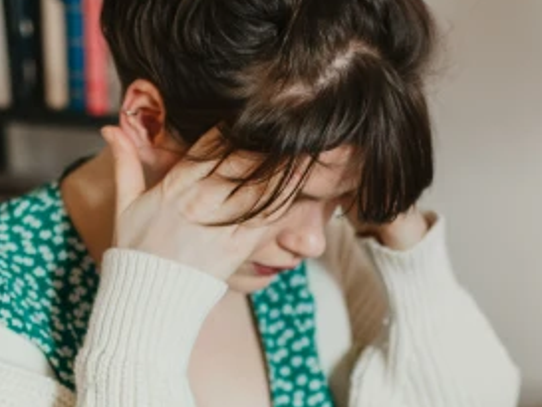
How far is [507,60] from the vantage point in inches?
49.9

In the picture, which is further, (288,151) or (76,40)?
(76,40)

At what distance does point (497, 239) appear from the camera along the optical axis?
1332 mm

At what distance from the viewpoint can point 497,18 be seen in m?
1.27

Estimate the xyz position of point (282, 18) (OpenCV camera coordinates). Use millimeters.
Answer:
(8, -124, 813)

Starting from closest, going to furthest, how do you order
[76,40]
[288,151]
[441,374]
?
1. [288,151]
2. [441,374]
3. [76,40]

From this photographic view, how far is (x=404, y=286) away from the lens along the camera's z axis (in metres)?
1.00

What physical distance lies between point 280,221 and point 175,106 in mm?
111

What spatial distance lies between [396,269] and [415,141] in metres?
0.16

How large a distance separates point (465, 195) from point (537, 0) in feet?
0.77

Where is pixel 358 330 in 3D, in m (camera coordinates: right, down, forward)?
(0.08, 0.12, 1.13)

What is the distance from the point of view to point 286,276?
107cm

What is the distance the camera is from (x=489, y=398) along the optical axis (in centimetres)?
100

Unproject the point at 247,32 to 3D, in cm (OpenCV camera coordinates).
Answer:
(-2, -11, 81)

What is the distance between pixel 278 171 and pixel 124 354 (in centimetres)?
16

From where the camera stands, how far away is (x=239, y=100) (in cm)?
83

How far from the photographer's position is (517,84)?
1.27 meters

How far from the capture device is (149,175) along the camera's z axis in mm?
940

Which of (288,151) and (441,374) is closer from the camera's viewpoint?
(288,151)

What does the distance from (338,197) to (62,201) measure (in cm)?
23

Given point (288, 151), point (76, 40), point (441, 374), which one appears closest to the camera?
point (288, 151)

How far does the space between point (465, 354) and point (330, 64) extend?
31cm

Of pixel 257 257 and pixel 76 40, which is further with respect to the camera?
pixel 76 40
